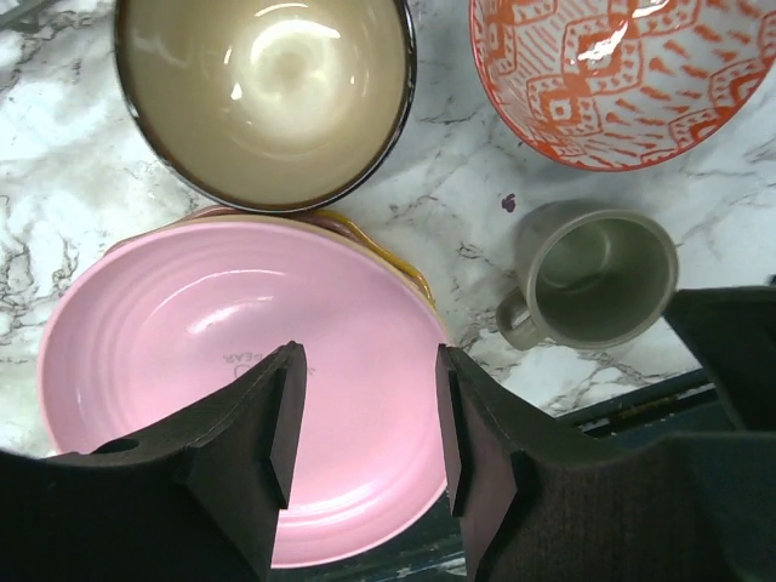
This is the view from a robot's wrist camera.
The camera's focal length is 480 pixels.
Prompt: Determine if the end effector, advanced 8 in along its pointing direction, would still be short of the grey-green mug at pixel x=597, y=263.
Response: No

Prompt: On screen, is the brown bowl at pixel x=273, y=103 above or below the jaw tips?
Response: Above

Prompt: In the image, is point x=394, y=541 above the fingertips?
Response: No

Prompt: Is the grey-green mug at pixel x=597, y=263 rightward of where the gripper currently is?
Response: Yes

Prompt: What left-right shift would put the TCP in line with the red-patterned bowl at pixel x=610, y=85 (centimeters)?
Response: Right: 11 cm

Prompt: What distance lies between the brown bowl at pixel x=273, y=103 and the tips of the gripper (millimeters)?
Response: Roughly 144 mm

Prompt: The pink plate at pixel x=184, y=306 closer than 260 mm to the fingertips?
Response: Yes

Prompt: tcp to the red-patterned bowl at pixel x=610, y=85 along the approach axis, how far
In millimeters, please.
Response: Roughly 134 mm

